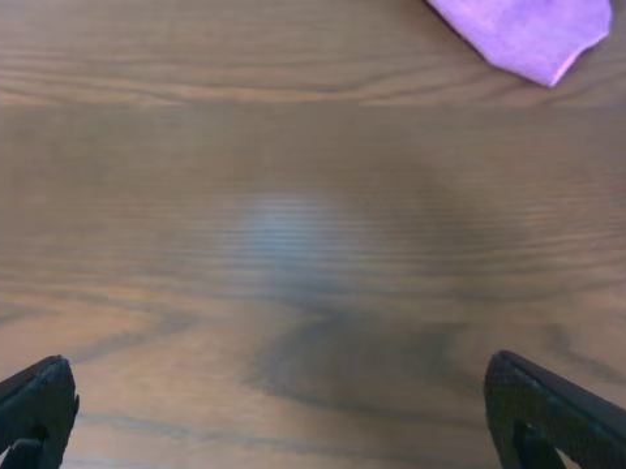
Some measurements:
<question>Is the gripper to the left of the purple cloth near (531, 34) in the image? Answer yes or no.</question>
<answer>yes</answer>
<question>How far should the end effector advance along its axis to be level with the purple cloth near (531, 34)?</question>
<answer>296 millimetres</answer>
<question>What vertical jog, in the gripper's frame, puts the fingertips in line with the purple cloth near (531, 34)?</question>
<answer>up 76 millimetres</answer>
